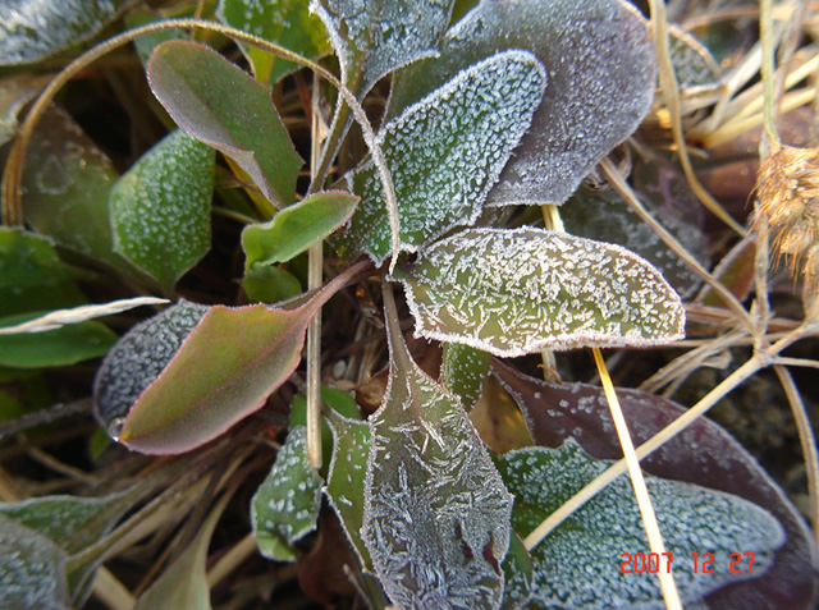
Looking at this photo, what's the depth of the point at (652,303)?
10.4 cm.

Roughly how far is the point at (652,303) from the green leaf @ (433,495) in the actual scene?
4.0 cm.

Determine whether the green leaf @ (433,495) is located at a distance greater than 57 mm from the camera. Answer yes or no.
Yes.

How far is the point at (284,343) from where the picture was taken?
11.2 cm.

